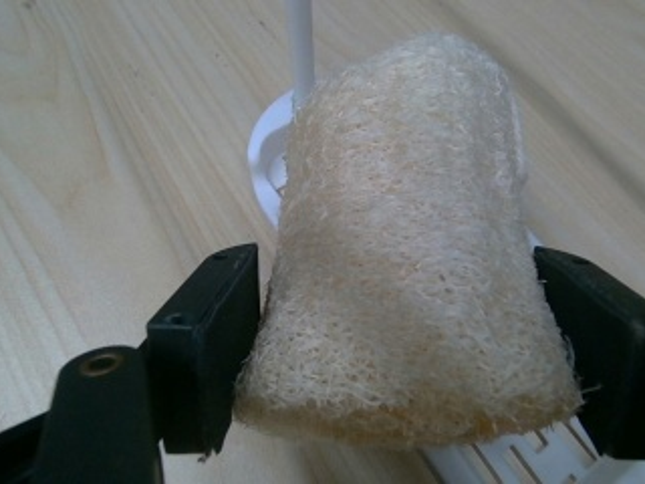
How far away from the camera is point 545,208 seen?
6.27 inches

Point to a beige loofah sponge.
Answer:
(408, 273)

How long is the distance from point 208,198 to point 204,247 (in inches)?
0.76

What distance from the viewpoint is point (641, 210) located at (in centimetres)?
15.9

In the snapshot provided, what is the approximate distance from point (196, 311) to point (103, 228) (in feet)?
0.345

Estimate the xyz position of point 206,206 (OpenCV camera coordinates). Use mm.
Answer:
(-41, -13, 161)

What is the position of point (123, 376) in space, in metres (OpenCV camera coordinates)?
(-0.028, 0.019, 0.063)

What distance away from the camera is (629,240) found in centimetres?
15.3

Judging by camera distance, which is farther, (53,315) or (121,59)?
(121,59)

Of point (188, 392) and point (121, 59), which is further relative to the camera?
point (121, 59)

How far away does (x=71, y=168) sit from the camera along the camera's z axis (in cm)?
16.9

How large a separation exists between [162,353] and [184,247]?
9.1 centimetres

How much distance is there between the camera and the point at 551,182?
0.164 meters

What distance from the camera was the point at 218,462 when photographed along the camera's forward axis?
0.415ft

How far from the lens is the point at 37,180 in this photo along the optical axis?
167mm

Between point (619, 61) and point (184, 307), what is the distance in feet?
0.715

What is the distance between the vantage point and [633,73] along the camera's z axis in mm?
187

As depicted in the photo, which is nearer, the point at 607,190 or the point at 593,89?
the point at 607,190
